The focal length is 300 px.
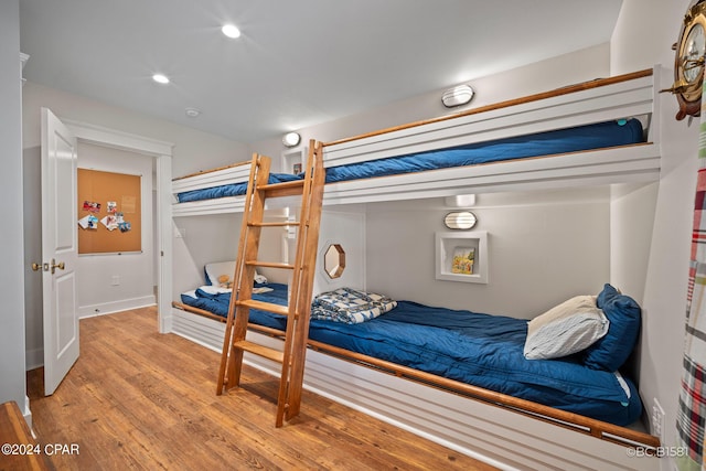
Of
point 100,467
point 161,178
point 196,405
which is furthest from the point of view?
point 161,178

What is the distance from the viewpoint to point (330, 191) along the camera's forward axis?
2.10m

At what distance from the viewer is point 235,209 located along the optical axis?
2781mm

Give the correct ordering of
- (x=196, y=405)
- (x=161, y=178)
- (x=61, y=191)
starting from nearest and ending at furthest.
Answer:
(x=196, y=405) < (x=61, y=191) < (x=161, y=178)

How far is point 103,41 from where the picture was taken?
2078 millimetres

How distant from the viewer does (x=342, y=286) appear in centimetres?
292

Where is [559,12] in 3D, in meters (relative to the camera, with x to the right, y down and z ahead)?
(1.26, -1.35, 1.84)

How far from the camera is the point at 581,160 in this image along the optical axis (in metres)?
1.28

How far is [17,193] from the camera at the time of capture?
175 cm

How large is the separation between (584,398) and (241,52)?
2.88 metres

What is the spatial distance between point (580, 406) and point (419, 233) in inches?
74.8

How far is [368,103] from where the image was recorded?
3.11m

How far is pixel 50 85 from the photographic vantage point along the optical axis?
2.72 meters

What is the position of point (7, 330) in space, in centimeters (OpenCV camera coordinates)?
(-192, 53, 169)

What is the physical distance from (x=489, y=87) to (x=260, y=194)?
6.96 feet

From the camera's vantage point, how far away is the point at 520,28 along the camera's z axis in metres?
1.98

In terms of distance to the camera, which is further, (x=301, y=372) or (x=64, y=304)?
(x=64, y=304)

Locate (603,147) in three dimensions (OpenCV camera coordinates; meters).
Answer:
(1.05, -0.37, 1.27)

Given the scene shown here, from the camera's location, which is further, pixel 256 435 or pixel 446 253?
pixel 446 253

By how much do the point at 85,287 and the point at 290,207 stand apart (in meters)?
3.75

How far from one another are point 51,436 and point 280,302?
5.48ft

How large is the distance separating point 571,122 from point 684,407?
46.8 inches

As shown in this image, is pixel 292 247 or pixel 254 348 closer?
pixel 254 348
